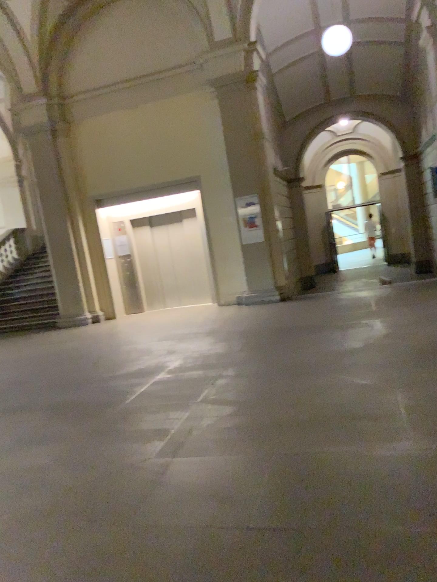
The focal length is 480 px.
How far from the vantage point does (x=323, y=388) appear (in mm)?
3896

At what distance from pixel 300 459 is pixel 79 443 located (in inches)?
66.4

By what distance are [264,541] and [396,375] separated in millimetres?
2231

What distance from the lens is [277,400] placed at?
12.5 ft

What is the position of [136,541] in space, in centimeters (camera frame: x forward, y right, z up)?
(223, -38, -117)

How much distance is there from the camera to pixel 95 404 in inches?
173

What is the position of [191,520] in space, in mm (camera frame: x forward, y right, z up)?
(2322, -136, -1115)

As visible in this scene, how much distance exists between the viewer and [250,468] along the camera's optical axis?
274cm

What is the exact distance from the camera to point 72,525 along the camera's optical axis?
8.03ft

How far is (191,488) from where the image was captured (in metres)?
2.62

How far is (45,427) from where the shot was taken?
398 centimetres

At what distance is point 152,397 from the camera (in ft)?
14.3

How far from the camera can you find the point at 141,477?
2.85m

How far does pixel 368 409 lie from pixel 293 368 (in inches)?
51.8

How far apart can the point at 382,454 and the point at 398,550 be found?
79 centimetres

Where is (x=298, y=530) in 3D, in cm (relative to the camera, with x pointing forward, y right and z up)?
(213, 35, -106)
